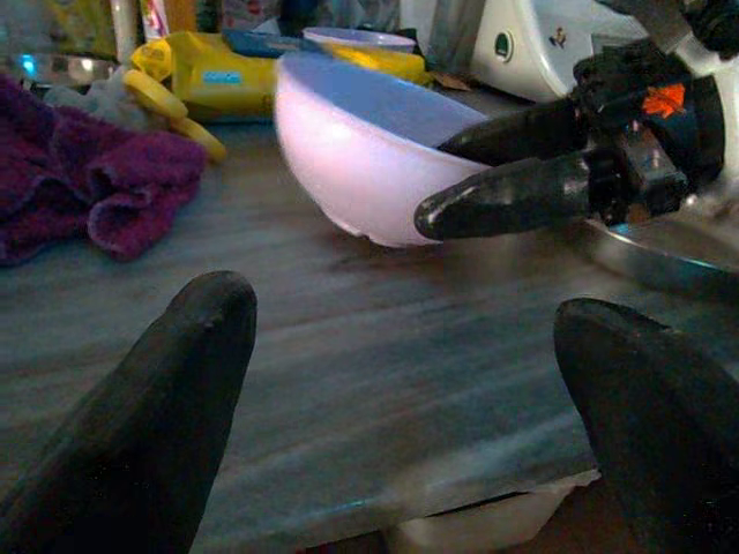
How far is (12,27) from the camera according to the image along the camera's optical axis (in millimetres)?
515

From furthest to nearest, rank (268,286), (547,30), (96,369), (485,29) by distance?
1. (485,29)
2. (547,30)
3. (268,286)
4. (96,369)

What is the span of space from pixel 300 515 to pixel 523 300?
0.457 feet

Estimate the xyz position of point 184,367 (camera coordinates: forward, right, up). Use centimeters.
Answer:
(6.7, -2.8, -1.3)

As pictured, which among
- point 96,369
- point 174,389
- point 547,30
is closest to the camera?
point 174,389

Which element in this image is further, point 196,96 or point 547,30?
point 547,30

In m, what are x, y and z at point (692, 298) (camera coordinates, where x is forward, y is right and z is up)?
(0.233, 0.159, -0.009)

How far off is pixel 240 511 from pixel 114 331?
3.46 inches

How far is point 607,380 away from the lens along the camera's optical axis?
0.265ft

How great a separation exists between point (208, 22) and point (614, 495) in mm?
583

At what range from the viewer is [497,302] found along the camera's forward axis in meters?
0.213

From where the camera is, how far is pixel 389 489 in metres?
0.132

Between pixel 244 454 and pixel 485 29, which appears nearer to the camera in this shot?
pixel 244 454

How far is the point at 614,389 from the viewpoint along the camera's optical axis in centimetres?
7.9

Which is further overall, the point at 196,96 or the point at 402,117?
the point at 196,96

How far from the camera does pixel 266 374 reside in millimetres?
161

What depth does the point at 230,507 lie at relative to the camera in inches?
4.81

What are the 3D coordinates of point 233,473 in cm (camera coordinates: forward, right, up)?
(12.9, -3.9, -5.4)

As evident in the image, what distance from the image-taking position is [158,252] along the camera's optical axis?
0.216 meters

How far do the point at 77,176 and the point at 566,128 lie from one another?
0.227 metres

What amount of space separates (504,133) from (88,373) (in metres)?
0.188

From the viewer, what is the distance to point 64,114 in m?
0.249

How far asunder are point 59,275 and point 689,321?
0.926 feet
